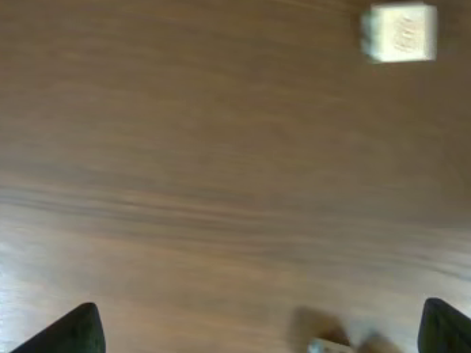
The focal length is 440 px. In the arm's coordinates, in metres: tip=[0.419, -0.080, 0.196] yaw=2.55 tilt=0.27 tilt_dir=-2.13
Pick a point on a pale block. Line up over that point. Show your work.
Pale block: at (401, 25)
Going straight down, the gripper lands at: (266, 164)
Offset right in the picture ≈ 0.075 m
Offset up in the picture ≈ 0.087 m
Picture right, in the arm's axes = (cos(yaw), sin(yaw)) = (cos(2.55), sin(2.55)) = (-0.830, 0.558)
Picture up, in the arm's axes = (-sin(yaw), cos(yaw)) = (-0.558, -0.830)
Move = offset right × picture right + offset up × picture up = 0.075 × (-0.830, 0.558) + 0.087 × (-0.558, -0.830) = (-0.111, -0.030) m
Goal = tip + move = (0.419, -0.080) + (-0.111, -0.030) = (0.308, -0.110) m
Distance to move = √((-0.111)² + (-0.030)²) = 0.115 m
Lined up before the move (within 0.02 m)? 0.115 ≥ 0.02, so no
